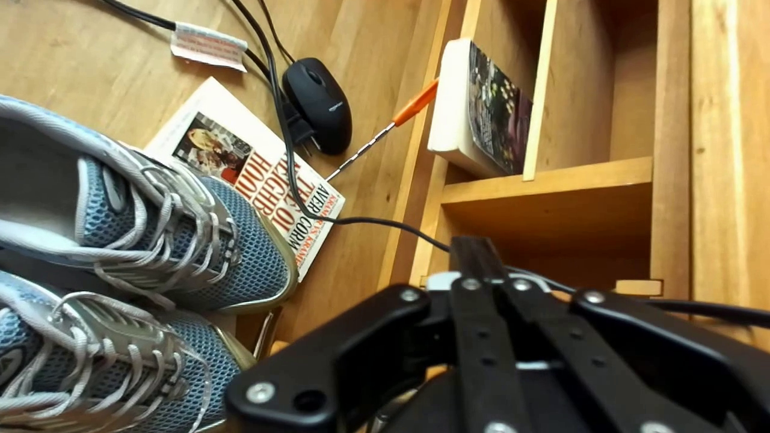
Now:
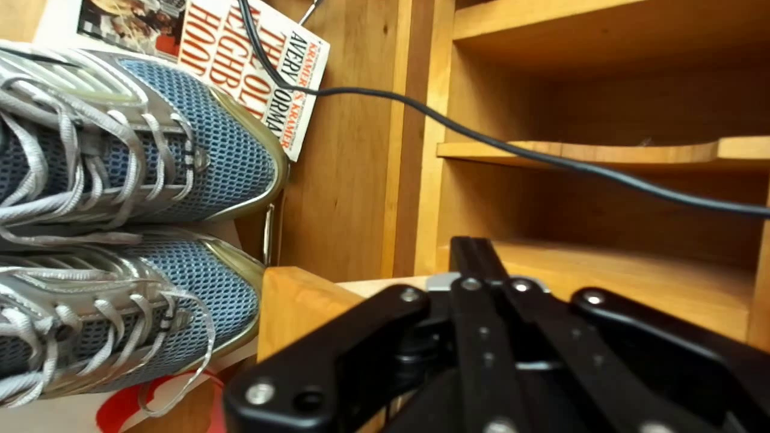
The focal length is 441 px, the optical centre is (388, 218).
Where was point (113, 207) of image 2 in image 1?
[166, 275]
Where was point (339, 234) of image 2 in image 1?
hidden
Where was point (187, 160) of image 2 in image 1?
[227, 254]
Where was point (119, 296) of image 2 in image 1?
[145, 348]
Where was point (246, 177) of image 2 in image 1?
[264, 279]
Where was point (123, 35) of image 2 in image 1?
[201, 162]
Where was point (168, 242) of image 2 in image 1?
[188, 319]
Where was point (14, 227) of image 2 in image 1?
[103, 266]
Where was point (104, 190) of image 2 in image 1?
[170, 258]
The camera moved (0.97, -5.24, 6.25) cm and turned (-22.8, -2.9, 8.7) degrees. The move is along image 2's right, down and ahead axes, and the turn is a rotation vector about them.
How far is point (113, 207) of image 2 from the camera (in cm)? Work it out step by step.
Same point in image 1: (166, 275)
Lens distortion: small
With the camera's turn undone = (166, 275) rotated by (22.8, 2.9, -8.7) degrees = (188, 129)
Disparity in y = 129 - 207 = -78 px
Pixels from centre = 129 - 218 = -89 px
Depth = (focal length × move down - pixels from centre × move ahead) / disparity = (441 × (-5.24) - (-89) × 6.25) / (-78) = (-2310.84 - (-556.25)) / (-78) = -1754.59 / (-78) = 22.5 cm
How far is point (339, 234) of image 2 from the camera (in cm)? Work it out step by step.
Same point in image 1: hidden, so can't triangulate
Depth by eye ≈ 43.2 cm
